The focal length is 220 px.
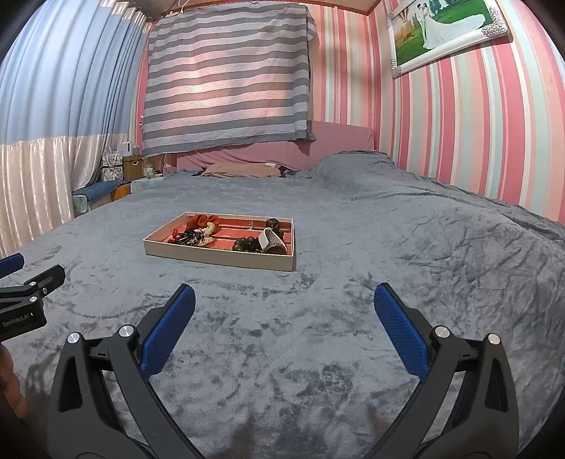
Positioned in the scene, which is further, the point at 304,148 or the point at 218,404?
the point at 304,148

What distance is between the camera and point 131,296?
0.28 m

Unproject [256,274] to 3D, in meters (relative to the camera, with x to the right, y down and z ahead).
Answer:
(-0.047, 0.091, 0.393)

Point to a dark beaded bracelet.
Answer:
(247, 244)

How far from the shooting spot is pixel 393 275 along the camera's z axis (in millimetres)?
381

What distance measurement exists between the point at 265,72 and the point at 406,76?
1281mm

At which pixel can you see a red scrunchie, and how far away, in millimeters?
(198, 221), 541 millimeters

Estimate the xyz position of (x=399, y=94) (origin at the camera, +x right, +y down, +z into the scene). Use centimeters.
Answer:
(101.2, -113.0, 144.9)

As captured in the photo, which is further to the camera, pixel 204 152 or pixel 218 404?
pixel 204 152

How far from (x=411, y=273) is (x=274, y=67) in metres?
2.09

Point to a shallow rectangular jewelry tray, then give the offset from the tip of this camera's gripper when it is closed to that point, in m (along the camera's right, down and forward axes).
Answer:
[219, 254], offset (-0.122, 0.021, 0.276)

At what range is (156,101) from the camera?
1719 millimetres

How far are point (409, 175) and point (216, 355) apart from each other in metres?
1.51

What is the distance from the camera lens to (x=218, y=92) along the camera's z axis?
5.778 feet

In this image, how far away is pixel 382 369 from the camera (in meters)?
0.19

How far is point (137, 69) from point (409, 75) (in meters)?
2.83

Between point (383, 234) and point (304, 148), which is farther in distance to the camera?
point (304, 148)

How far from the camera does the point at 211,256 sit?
408mm

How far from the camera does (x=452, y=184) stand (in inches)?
39.27

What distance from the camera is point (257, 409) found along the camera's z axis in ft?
0.50
